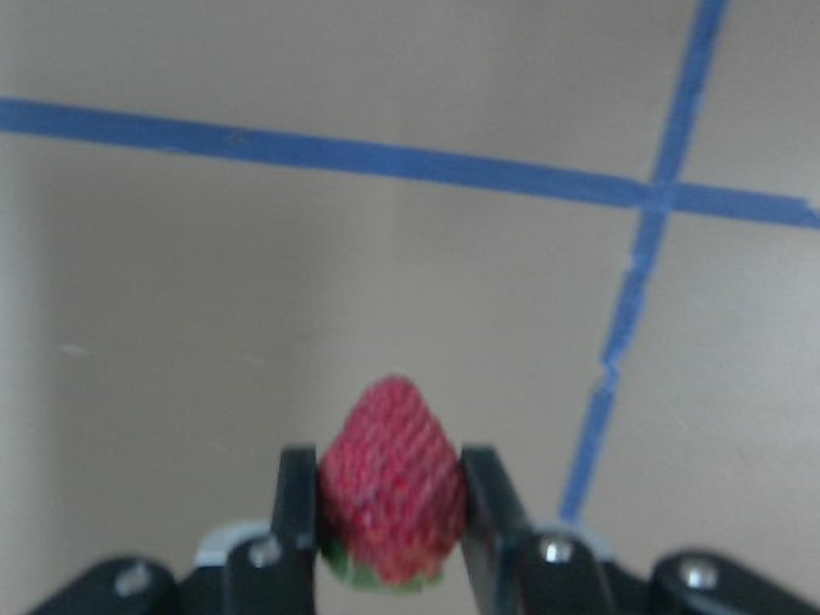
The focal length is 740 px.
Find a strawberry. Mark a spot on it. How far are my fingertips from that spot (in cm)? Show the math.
Where the fingertips would meet: pixel (390, 495), depth: about 15.9 cm
Strawberry: pixel (390, 472), depth: about 13.7 cm
Forward = object depth - fingertip depth = 13.7 - 15.9 = -2.2 cm
Right of the fingertips: about -0.2 cm
Down from the fingertips: about -1.0 cm
Distance = sqrt(forward^2 + right^2 + down^2) = sqrt((-2.2)^2 + (-0.2)^2 + (-1.0)^2) = 2.4 cm
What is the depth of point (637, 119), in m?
0.220
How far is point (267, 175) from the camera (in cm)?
21.5
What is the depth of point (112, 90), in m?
0.206
